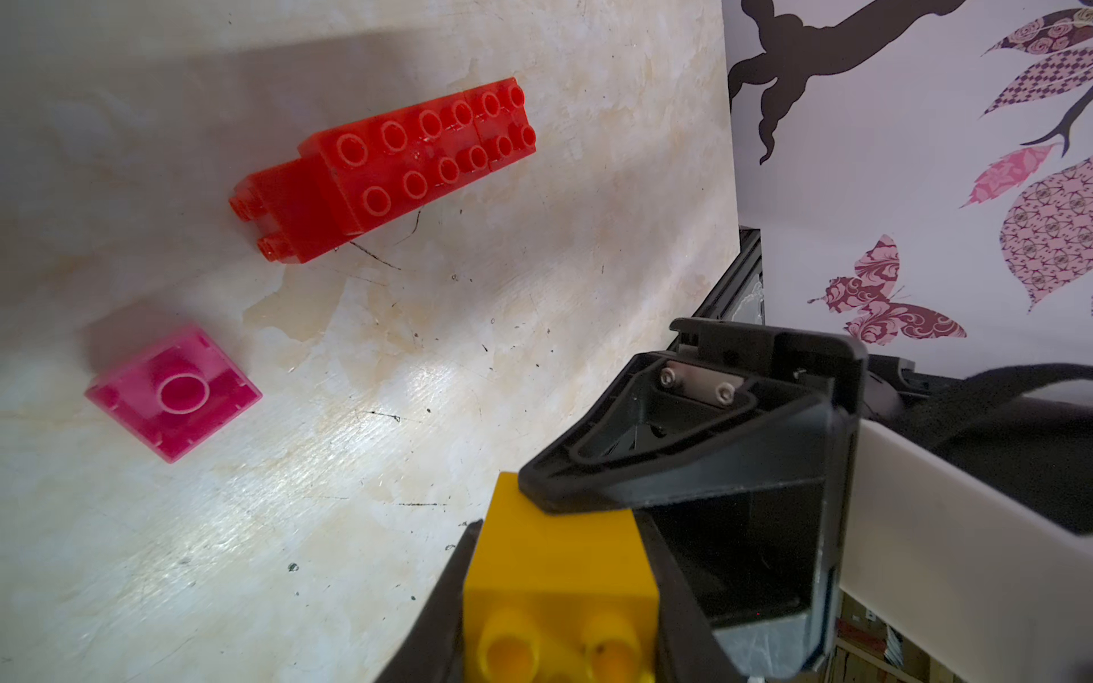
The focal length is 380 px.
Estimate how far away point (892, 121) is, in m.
0.503
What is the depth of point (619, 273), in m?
0.357
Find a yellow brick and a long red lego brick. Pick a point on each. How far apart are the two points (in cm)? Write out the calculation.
Yellow brick: pixel (559, 587), depth ≈ 6.5 cm
Long red lego brick: pixel (370, 169), depth ≈ 13.7 cm
Difference across the image ≈ 11.6 cm
Depth difference = 13.7 - 6.5 = 7.2 cm
Total distance = √(difference across the image² + depth difference²) = √(11.6² + 7.2²) = 13.7 cm
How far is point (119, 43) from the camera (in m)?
0.128
